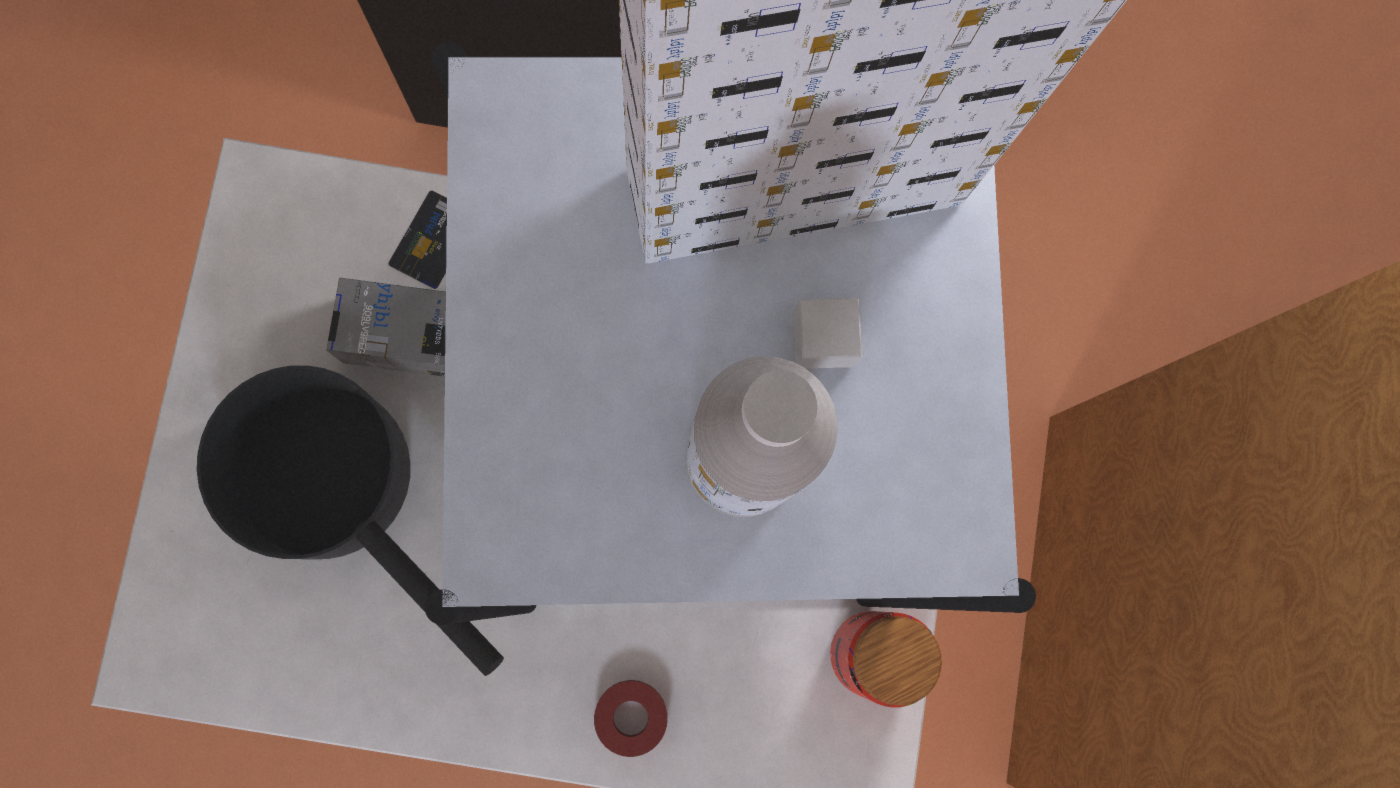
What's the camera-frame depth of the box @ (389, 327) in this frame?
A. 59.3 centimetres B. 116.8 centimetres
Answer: B.
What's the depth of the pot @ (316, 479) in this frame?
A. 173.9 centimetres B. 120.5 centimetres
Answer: B.
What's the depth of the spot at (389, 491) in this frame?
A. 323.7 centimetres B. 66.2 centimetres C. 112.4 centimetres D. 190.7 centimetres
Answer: C.
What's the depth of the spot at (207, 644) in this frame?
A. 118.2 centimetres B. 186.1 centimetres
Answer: A.
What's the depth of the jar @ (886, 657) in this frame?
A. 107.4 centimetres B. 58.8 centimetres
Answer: A.
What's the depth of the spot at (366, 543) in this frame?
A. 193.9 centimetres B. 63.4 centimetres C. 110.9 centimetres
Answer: C.
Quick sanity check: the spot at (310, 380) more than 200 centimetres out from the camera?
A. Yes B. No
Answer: B.
